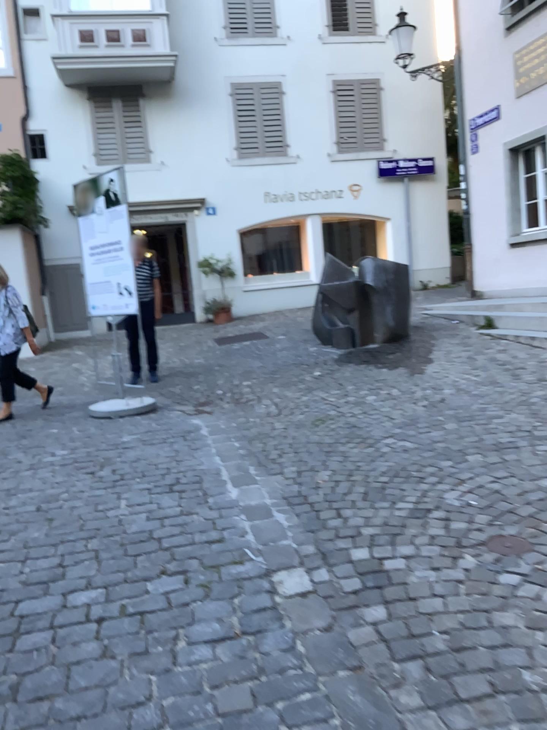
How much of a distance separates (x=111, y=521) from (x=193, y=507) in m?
0.44

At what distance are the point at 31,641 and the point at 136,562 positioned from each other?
59cm

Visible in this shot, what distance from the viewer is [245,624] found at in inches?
86.5

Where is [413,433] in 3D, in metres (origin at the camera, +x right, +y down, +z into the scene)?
(0.97, 0.53, 4.22)

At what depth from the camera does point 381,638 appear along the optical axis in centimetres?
203

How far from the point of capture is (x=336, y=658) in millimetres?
1958

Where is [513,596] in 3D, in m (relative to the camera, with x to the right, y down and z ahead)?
(0.85, 0.84, 2.16)

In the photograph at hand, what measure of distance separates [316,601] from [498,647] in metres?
0.67

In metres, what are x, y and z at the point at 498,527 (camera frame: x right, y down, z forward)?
(0.99, 0.75, 2.69)

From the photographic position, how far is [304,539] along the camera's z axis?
9.28 feet

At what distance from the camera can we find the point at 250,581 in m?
2.50

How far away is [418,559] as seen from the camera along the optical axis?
8.22 ft

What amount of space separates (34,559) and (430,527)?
183 cm

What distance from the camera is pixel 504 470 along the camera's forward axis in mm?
3332

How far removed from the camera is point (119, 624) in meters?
2.26

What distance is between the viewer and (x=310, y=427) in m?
4.69

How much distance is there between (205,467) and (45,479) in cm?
104
